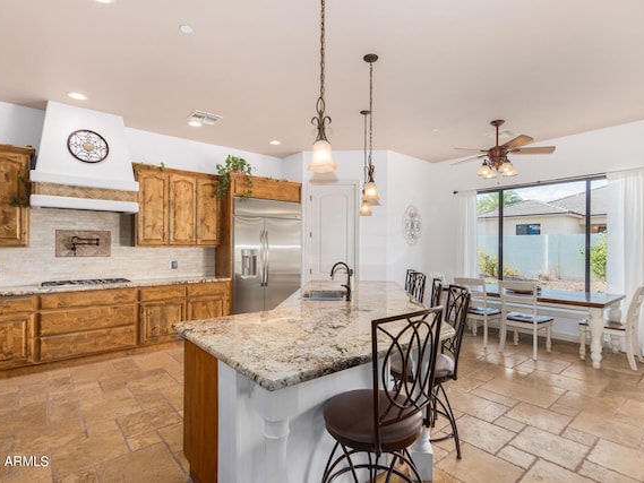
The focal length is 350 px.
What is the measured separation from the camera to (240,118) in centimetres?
414

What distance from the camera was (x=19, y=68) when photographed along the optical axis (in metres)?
3.04

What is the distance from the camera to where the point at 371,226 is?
5.51 meters

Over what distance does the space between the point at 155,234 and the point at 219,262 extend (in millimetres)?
988

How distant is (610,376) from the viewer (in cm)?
342

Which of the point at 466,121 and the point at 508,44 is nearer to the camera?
the point at 508,44

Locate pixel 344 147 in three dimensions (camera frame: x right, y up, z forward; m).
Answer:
(0.35, 1.43, 5.33)

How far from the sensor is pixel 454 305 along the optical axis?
90.7 inches

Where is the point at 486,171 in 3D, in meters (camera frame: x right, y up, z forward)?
(1.75, 0.75, 3.68)

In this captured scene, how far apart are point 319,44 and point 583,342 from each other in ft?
13.8

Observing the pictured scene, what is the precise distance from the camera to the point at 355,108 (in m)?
3.78

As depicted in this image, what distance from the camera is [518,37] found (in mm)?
2459

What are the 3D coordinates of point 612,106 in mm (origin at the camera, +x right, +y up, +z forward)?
(3106, 1437, 3648)

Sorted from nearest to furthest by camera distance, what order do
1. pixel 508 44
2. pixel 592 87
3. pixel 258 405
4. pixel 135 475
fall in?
pixel 258 405 → pixel 135 475 → pixel 508 44 → pixel 592 87

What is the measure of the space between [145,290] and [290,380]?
3566mm

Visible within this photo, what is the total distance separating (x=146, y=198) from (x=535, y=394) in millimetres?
4658

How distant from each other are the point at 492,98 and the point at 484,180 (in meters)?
2.36

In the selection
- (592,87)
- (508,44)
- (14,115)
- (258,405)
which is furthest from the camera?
(14,115)

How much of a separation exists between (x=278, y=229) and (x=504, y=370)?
3364 mm

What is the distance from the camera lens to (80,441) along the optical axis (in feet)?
7.80

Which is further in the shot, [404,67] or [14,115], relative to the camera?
[14,115]

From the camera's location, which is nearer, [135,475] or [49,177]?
[135,475]

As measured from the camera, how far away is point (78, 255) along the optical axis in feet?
13.9
